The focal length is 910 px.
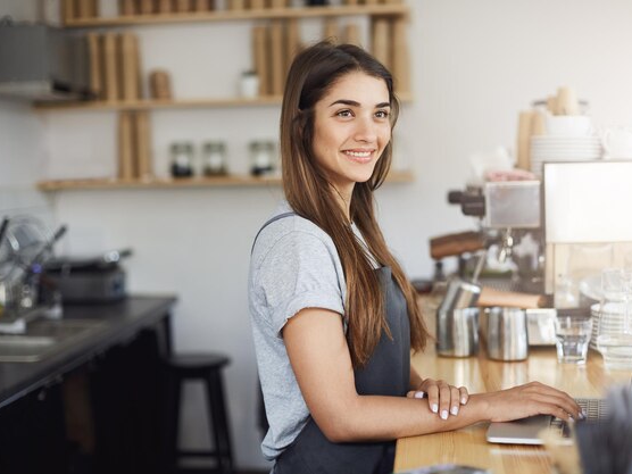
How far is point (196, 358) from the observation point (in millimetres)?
4056

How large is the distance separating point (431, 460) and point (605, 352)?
0.76 metres

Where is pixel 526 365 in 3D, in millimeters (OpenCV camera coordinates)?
(500, 305, 2151)

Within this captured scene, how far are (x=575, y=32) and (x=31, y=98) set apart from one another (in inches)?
98.0

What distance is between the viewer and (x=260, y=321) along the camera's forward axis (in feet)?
5.48

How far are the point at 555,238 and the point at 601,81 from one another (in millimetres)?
2122

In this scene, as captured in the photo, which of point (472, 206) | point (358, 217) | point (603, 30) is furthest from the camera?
point (603, 30)

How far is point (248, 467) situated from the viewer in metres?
4.53

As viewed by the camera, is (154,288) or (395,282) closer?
(395,282)

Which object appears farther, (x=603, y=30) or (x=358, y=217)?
(x=603, y=30)

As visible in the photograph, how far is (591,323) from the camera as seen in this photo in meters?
2.17

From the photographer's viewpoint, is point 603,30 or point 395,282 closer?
point 395,282

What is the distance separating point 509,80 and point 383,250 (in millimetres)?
2535

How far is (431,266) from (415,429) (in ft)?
9.04

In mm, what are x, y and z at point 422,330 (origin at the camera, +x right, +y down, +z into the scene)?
(232, 203, 1975)

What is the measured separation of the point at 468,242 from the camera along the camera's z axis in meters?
2.60

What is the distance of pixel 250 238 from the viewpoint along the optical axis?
446 centimetres

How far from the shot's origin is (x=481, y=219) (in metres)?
2.61

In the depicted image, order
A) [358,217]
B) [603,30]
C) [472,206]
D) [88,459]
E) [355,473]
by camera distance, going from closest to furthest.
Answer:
1. [355,473]
2. [358,217]
3. [472,206]
4. [88,459]
5. [603,30]

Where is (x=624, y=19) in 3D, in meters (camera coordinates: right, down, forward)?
(1.25, -0.88, 3.67)

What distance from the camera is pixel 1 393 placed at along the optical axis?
8.30ft

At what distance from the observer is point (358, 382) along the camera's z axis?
67.9 inches

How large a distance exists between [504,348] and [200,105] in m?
2.46
